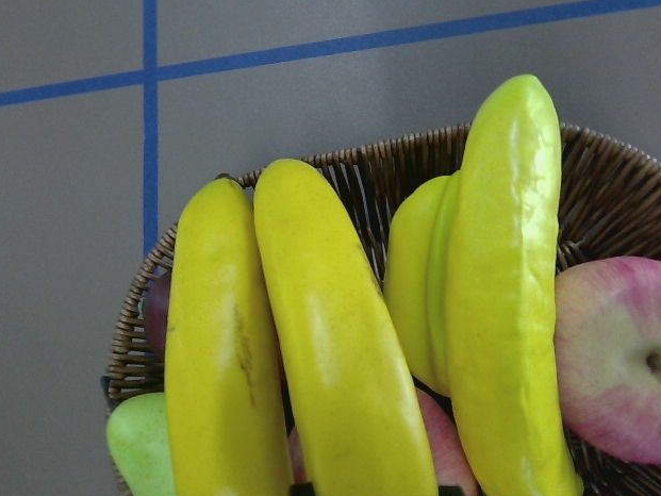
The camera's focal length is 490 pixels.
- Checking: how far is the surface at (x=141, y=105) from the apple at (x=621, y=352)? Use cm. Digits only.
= 30.5
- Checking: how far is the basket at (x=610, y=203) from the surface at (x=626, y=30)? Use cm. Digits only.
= 11.5
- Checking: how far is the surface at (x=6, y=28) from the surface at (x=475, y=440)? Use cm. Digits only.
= 40.7
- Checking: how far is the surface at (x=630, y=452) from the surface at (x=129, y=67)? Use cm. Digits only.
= 35.1
